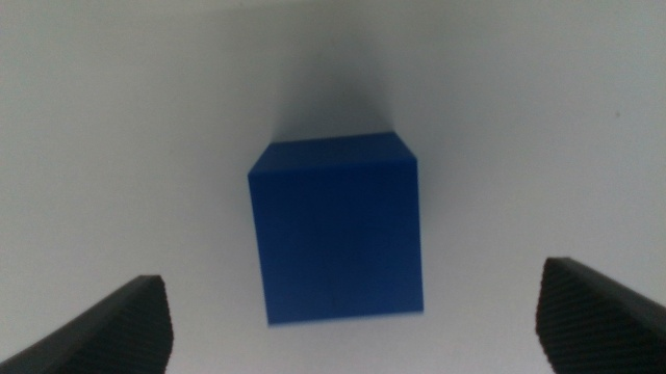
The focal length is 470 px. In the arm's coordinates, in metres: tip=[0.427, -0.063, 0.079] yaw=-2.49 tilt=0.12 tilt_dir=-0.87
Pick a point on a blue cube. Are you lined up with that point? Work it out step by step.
Blue cube: pixel (337, 234)
Where the gripper would land: (350, 262)
Error right in the picture ≈ -0.003 m
Error up in the picture ≈ 0.009 m
Picture right, in the arm's axes = (cos(yaw), sin(yaw)) = (cos(-2.49), sin(-2.49)) = (-0.795, -0.606)
Picture up, in the arm's axes = (-sin(yaw), cos(yaw)) = (0.606, -0.795)
Move = error right × picture right + error up × picture up = -0.003 × (-0.795, -0.606) + 0.009 × (0.606, -0.795) = (0.008, -0.005) m
Target = tip + move = (0.427, -0.063) + (0.008, -0.005) = (0.435, -0.068) m
Length of the move = √(0.008² + (-0.005)²) = 0.009 m
Lined up (within 0.02 m)? 0.009 < 0.02, so yes
